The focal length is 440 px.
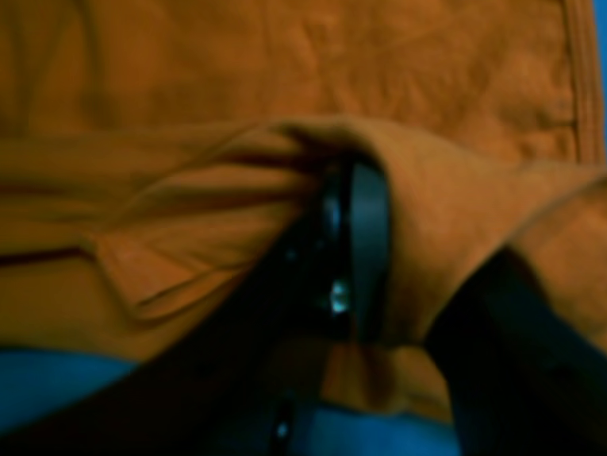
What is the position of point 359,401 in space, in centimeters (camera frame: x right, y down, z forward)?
(1.9, 5.6, 14.3)

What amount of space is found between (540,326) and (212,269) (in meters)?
0.116

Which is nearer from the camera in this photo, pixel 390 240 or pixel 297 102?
pixel 390 240

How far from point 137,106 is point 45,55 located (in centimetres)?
5.1

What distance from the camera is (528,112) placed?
0.137 meters

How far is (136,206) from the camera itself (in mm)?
159

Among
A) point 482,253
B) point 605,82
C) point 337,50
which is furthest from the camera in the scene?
point 337,50

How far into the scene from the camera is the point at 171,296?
0.161 m

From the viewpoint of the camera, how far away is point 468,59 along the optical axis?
146 millimetres

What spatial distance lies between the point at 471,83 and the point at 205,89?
9.7 centimetres

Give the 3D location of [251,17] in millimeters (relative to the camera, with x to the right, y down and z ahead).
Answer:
(-20, -83, 175)

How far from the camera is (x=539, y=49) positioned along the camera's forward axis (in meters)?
0.136

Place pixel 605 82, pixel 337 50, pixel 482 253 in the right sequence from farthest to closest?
pixel 337 50 > pixel 605 82 > pixel 482 253

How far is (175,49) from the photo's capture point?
174 millimetres

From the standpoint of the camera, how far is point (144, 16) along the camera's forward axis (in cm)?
17.9

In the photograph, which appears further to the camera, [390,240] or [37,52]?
[37,52]

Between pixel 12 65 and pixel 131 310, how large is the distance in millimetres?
118

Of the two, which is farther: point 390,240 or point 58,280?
point 58,280

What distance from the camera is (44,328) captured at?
177 millimetres

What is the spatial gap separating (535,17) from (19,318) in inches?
8.46

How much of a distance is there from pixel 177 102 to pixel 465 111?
0.106 meters

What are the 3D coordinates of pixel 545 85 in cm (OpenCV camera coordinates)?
(8.3, -4.9, 13.5)

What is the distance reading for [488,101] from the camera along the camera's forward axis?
0.463 feet
